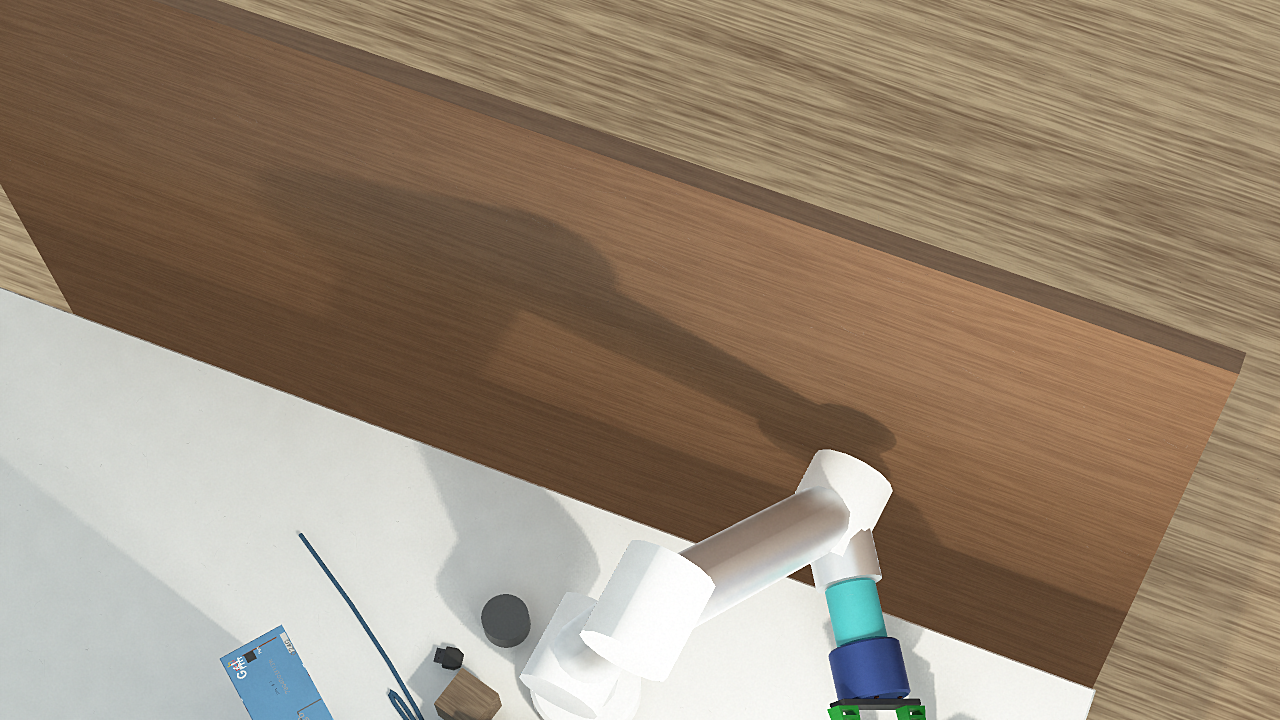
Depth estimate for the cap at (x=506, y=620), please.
256 centimetres

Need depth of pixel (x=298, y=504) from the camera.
264 centimetres

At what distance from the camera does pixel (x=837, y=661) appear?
243 centimetres

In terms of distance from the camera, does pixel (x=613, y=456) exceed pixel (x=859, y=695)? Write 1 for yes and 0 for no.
1

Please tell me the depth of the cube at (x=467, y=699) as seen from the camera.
252 centimetres

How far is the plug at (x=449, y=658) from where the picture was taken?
257 centimetres

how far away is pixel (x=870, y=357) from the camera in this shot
241 centimetres

